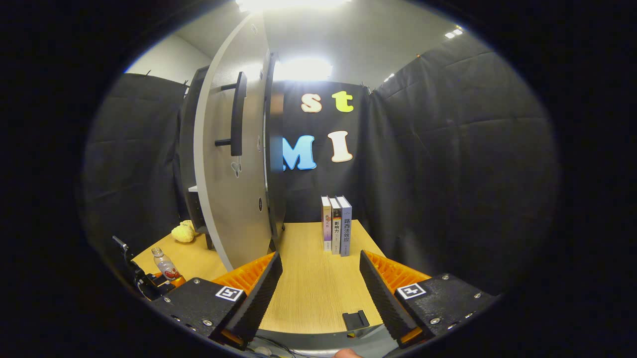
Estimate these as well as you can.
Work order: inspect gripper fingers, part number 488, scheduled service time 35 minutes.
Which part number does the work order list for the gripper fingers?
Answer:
The work order lists part number 488.
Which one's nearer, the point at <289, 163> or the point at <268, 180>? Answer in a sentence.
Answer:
Looking at the point at <289, 163> and the point at <268, 180>, the camera sits closer to the point at <268, 180>.
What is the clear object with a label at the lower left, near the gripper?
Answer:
A plastic bottle
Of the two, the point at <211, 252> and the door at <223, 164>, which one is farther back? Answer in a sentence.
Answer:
Of the point at <211, 252> and the door at <223, 164>, the one with the larger depth is the point at <211, 252>.
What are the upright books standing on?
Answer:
A light wooden tabletop
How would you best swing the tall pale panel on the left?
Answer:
Grip its black handle and pull gently
